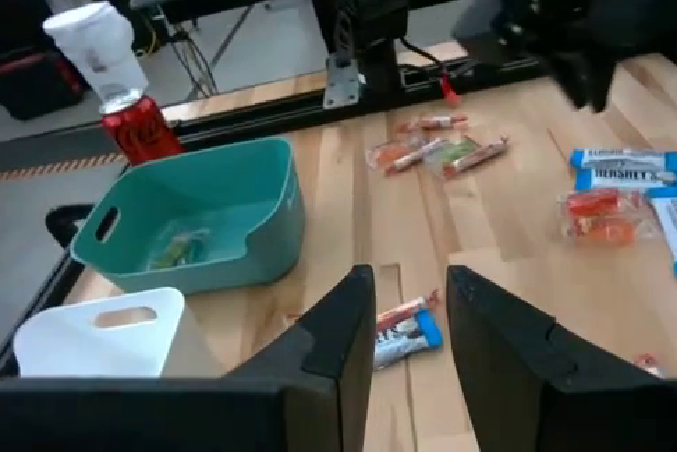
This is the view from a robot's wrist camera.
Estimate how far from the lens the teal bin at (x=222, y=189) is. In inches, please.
Maybe 19.9 inches.
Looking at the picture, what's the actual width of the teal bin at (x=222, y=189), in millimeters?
roughly 213 millimeters
